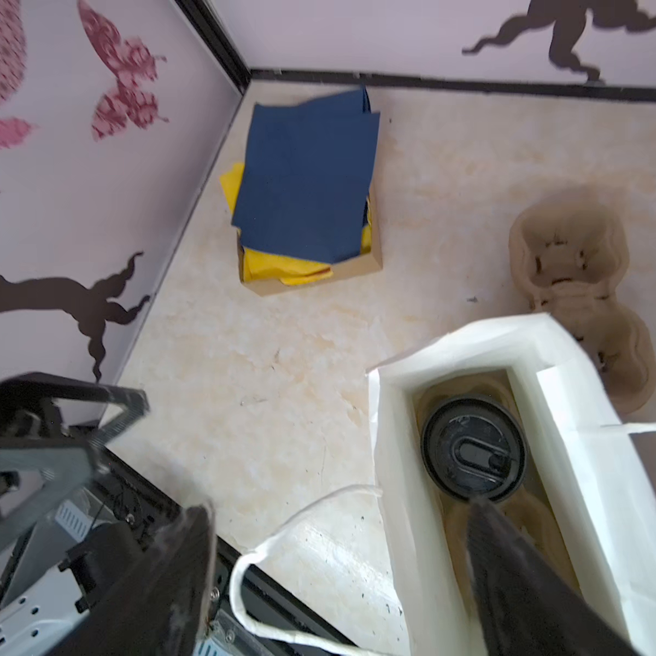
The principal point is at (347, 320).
camera frame (x right, y up, z backward): where is the takeout cup relative to the fingertip point, in mm?
=> (117, -64, -216)
